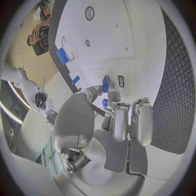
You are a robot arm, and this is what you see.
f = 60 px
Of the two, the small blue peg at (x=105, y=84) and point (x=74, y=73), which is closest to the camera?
The small blue peg at (x=105, y=84), it seems.
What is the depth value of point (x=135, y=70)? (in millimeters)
It's 76 millimeters away.
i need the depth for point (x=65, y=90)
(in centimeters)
135.8 centimeters, roughly.
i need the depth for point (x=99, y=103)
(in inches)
Maybe 11.6 inches.
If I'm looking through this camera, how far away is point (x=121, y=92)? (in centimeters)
Looks like 12.4 centimeters.
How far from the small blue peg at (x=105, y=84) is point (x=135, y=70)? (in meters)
I get 0.066 meters.
